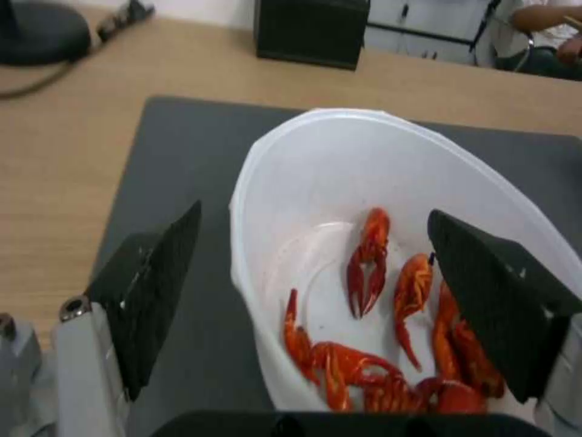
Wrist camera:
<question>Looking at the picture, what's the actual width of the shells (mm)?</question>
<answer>33 millimetres</answer>
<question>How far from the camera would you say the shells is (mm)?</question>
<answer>278 millimetres</answer>
